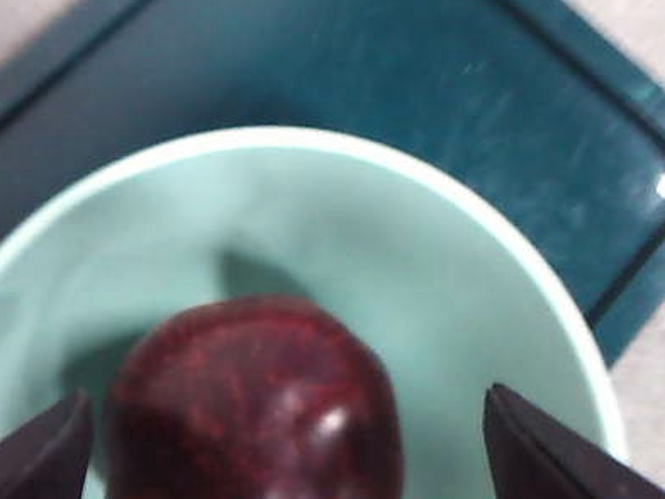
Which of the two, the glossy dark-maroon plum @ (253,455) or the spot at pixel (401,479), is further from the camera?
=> The spot at pixel (401,479)
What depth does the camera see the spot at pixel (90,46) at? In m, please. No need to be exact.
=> 0.20 metres
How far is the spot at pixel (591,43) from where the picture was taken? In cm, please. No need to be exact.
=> 22 centimetres
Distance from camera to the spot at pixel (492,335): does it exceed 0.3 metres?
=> Nope
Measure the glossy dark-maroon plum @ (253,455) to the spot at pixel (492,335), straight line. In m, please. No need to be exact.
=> 0.06 metres
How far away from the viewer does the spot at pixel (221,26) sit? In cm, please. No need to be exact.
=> 21 centimetres
